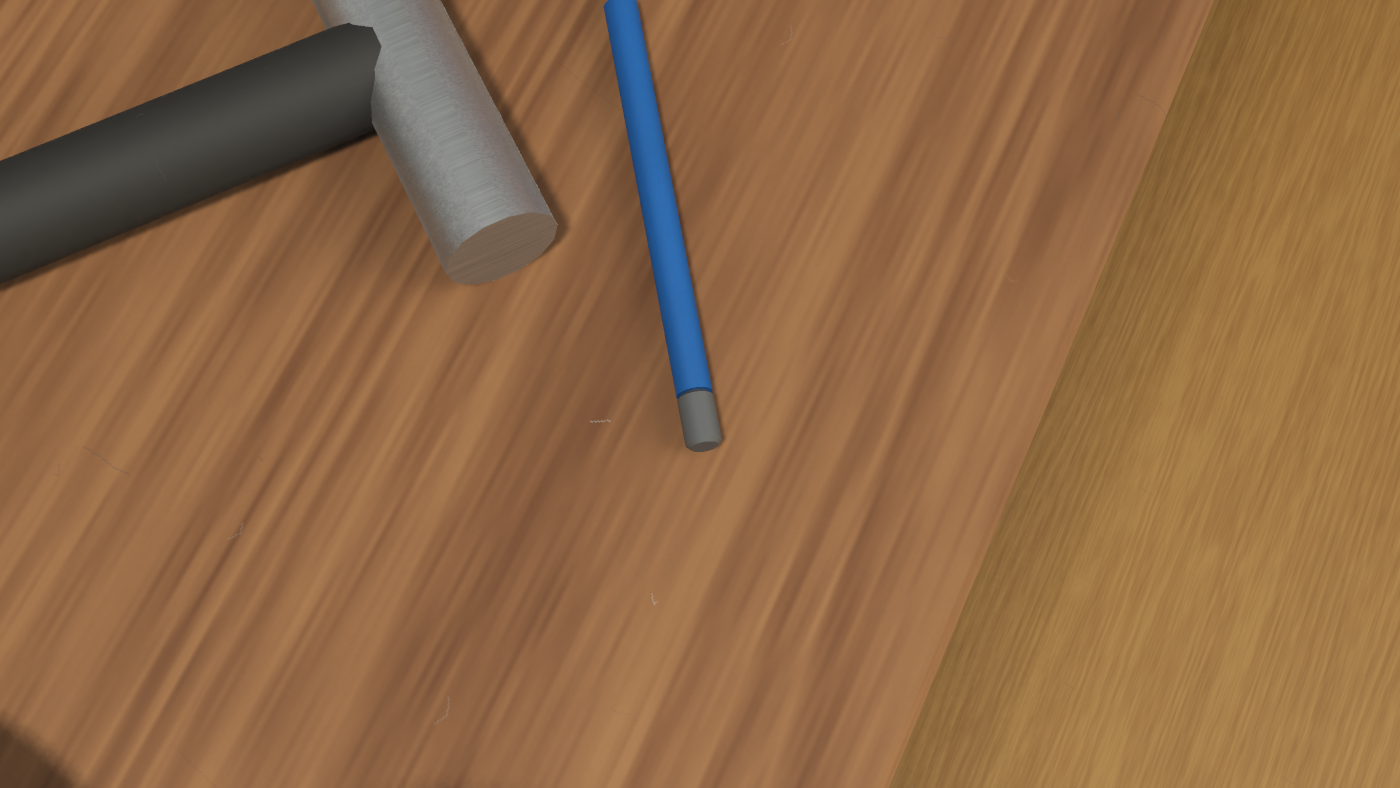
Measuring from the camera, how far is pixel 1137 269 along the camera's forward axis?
1.44m

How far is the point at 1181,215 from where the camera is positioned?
4.790ft

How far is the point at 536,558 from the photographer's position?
410 mm

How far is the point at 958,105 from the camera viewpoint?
0.45 meters

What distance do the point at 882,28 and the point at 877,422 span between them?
10.2 cm

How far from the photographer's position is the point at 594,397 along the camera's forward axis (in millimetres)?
424

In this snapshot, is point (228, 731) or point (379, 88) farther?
point (379, 88)

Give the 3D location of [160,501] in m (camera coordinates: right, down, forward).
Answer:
(-0.117, 0.023, 0.414)

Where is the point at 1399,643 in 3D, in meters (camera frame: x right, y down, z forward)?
(0.488, 0.174, 1.334)

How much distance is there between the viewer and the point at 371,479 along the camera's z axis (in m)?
0.42

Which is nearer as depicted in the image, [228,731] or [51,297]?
[228,731]

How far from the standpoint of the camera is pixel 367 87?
1.406 feet

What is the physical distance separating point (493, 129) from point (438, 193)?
0.066 ft

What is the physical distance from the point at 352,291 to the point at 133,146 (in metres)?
0.06

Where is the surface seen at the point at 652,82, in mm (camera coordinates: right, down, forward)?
(-11, -73, 449)

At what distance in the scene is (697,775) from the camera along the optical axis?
39.2cm

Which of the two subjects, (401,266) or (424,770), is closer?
(424,770)

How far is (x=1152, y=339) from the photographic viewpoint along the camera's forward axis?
1421 millimetres

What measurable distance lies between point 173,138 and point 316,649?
0.383ft

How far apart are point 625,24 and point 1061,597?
96.2 cm

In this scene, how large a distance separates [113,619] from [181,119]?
0.360ft
